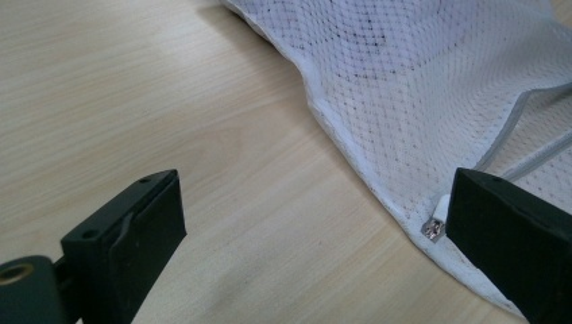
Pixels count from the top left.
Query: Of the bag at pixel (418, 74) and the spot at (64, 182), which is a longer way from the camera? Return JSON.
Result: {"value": "bag at pixel (418, 74)"}
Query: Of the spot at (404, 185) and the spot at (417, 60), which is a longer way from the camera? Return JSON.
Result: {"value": "spot at (417, 60)"}
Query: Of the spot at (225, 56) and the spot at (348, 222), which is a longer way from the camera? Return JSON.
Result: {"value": "spot at (225, 56)"}
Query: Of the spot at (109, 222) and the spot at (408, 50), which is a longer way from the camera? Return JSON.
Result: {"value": "spot at (408, 50)"}
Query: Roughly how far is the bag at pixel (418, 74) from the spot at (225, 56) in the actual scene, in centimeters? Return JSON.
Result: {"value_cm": 14.9}
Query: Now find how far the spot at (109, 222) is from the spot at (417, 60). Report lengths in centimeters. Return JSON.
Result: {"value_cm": 23.0}
